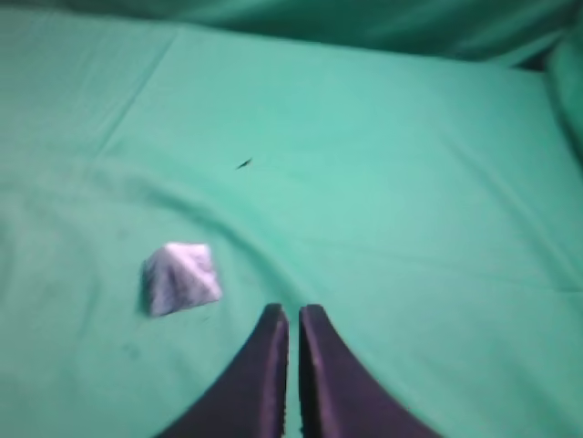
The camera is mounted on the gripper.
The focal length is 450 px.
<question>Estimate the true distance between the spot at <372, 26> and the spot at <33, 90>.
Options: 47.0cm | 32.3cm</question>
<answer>47.0cm</answer>
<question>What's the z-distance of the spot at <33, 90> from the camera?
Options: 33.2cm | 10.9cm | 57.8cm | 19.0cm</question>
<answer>57.8cm</answer>
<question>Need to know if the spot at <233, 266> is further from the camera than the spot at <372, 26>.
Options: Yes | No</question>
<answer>No</answer>
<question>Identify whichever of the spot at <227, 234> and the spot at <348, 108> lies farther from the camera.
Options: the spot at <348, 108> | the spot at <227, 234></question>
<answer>the spot at <348, 108></answer>
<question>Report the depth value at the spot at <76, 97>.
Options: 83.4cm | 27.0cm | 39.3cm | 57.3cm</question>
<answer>57.3cm</answer>
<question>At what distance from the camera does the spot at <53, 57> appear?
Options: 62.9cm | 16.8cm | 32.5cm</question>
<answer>62.9cm</answer>
